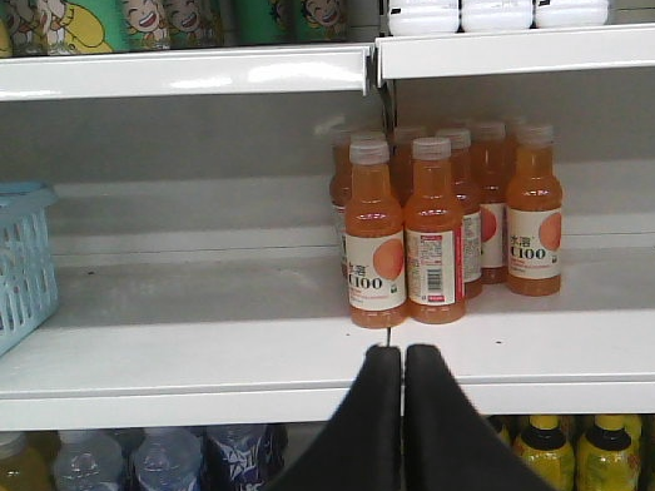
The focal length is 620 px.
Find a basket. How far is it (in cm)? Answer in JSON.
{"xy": [29, 293], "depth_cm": 67.6}
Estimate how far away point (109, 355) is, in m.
0.64
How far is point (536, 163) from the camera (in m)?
0.69
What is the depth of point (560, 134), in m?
0.83
